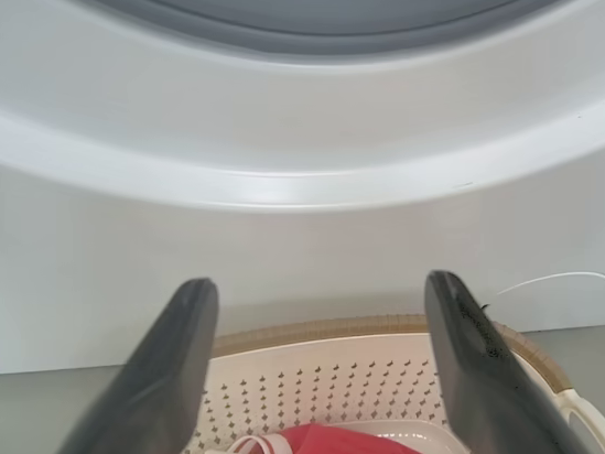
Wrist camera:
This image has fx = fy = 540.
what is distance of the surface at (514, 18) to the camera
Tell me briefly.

The surface at (514, 18) is at a depth of 20.3 cm.

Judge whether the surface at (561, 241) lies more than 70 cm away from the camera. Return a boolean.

False

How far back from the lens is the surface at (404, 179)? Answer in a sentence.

From the viewpoint of this photo, the surface at (404, 179) is 26.4 cm away.

